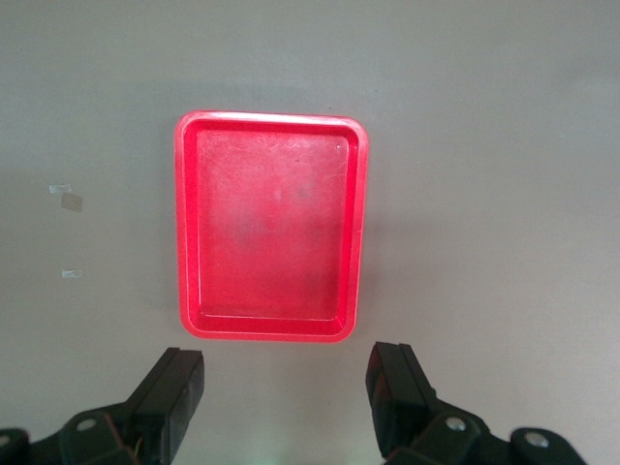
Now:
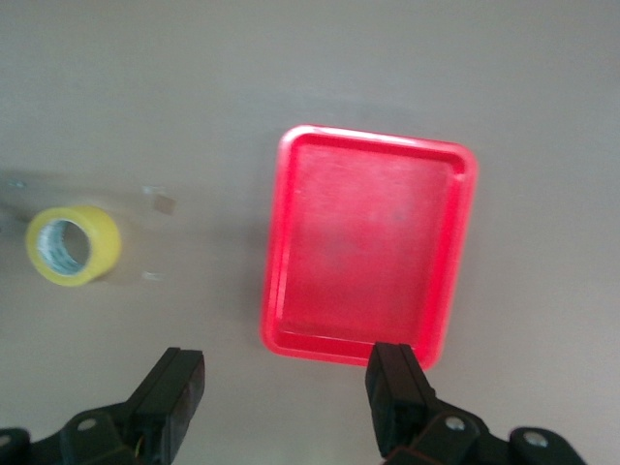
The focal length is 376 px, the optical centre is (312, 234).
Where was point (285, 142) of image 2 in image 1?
[182, 130]
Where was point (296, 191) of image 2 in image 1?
[200, 177]
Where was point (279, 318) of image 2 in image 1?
[200, 303]
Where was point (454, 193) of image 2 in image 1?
[352, 165]
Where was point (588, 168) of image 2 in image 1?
[478, 130]
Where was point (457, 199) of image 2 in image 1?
[354, 171]
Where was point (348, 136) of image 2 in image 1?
[239, 118]
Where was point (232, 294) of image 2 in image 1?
[152, 284]
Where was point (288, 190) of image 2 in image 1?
[190, 177]
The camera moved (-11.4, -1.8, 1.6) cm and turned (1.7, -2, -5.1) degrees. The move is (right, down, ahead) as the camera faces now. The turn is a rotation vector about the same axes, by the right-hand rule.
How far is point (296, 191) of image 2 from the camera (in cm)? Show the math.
Match in image 1: (200, 177)
Lens distortion: small
Without the rotation = (200, 177) rotated by (-1.7, 2, 5.1) degrees = (220, 180)
Parallax in x = 220 - 296 = -76 px
Pixels from centre = 220 - 312 = -92 px
Depth = (focal length × move right - pixels from centre × move ahead) / parallax = (376 × (-11.4) - (-92) × 1.6) / (-76) = (-4286.4 - (-147.2)) / (-76) = -4139.2 / (-76) = 54.5 cm
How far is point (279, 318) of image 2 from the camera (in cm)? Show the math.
Match in image 1: (200, 303)
Lens distortion: small
Without the rotation = (200, 303) rotated by (-1.7, 2, 5.1) degrees = (207, 304)
Parallax in x = 207 - 279 = -72 px
Pixels from centre = 207 - 312 = -105 px
Depth = (focal length × move right - pixels from centre × move ahead) / parallax = (376 × (-11.4) - (-105) × 1.6) / (-72) = (-4286.4 - (-168)) / (-72) = -4118.4 / (-72) = 57.2 cm
